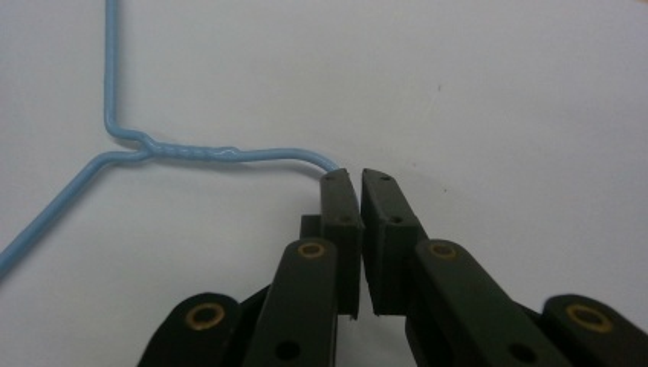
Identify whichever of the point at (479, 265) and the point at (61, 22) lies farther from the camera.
point at (61, 22)
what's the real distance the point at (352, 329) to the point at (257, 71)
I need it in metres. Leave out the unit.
0.112
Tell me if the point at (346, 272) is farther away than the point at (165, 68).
no
